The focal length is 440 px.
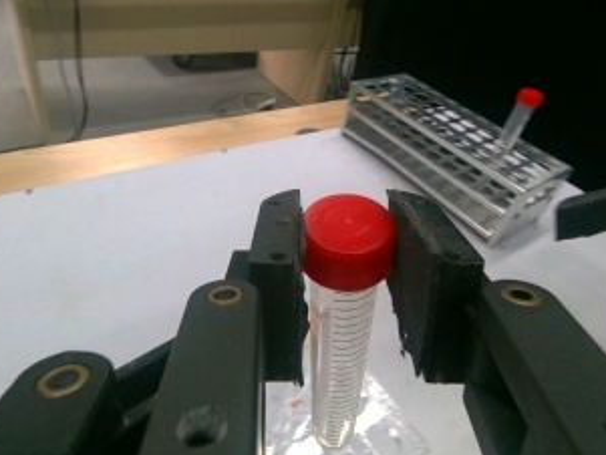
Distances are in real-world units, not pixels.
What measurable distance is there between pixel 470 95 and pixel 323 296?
1301mm

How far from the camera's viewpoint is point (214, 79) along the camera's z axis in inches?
88.84

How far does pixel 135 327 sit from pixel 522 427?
28.7cm

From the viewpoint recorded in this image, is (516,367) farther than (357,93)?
No

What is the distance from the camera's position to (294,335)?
0.080m

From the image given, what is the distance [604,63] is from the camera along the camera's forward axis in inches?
36.61

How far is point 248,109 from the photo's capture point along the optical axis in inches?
81.70

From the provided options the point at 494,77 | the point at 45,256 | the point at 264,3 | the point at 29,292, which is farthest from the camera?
the point at 264,3

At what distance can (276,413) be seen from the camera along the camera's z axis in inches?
8.20

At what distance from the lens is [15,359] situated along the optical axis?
27.5 cm

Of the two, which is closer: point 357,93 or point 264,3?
point 357,93

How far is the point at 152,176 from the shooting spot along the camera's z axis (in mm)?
440

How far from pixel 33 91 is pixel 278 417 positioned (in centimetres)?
165.8

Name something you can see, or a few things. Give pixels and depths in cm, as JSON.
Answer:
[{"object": "red-capped tube", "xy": [347, 282], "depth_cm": 9.7}, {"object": "metal rack", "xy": [458, 156], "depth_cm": 48.1}]

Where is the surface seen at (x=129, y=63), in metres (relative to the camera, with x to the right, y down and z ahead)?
(-0.895, -0.849, 2.232)

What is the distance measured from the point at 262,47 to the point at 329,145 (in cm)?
133.7

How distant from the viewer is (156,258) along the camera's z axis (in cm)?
35.9

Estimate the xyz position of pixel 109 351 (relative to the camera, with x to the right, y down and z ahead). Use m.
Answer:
(-0.129, 0.082, 0.290)
